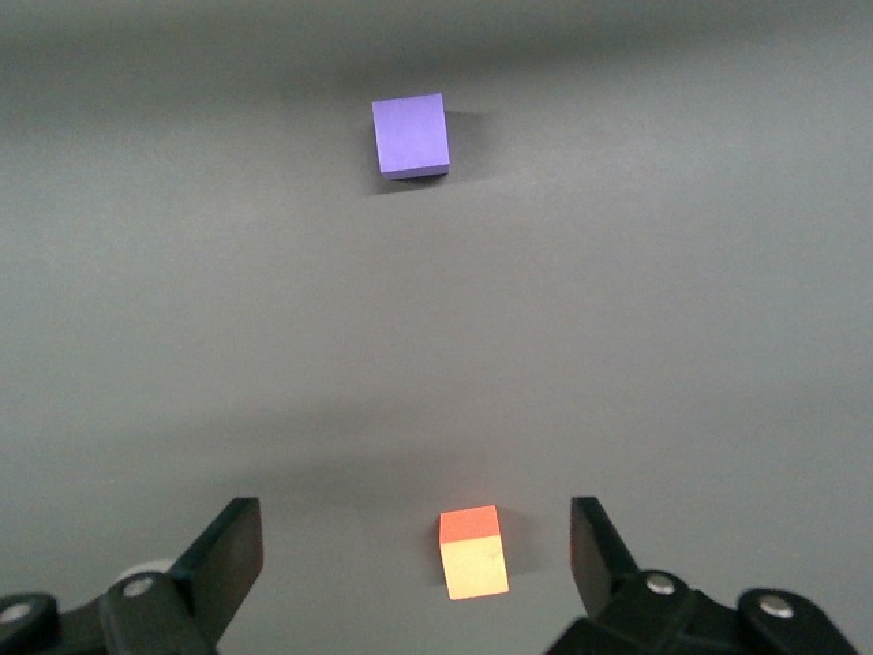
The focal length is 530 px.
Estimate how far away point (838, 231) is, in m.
0.523
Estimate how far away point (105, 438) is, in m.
0.567
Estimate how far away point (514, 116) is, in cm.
51.0
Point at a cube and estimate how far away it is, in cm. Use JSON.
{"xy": [471, 546], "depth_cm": 51.9}
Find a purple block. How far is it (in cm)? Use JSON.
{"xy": [411, 123], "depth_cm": 45.9}
